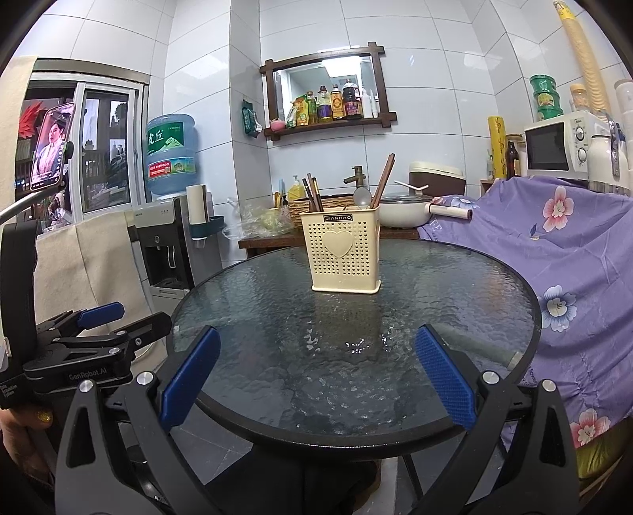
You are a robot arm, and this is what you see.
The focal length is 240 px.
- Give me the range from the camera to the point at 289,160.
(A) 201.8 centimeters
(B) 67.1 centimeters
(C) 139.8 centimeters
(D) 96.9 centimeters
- (C) 139.8 centimeters
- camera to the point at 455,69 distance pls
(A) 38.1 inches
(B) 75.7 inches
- (A) 38.1 inches
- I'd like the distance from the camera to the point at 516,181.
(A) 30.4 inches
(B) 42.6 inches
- (A) 30.4 inches
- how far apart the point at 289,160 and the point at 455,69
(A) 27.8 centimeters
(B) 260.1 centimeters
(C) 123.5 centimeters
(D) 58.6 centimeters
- (C) 123.5 centimeters
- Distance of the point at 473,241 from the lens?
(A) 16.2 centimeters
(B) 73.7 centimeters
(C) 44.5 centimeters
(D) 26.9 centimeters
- (B) 73.7 centimeters
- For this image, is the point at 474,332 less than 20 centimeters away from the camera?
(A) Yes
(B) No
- (B) No
